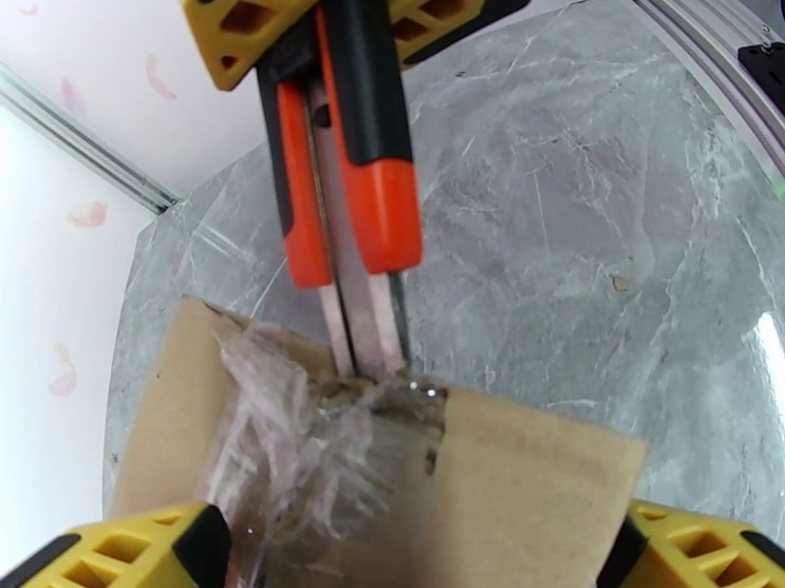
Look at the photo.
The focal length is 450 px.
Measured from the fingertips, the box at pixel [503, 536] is 3 cm away.
